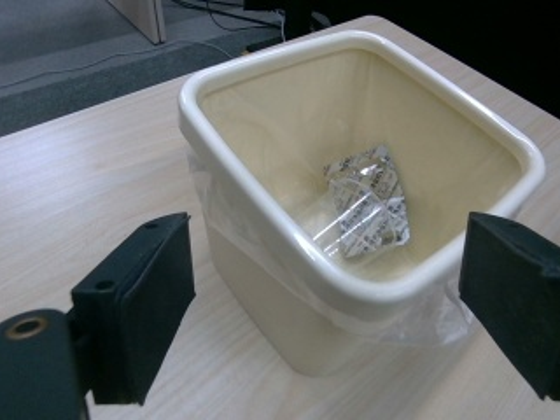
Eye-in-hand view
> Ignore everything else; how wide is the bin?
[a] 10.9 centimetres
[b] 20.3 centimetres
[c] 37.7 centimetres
[b]
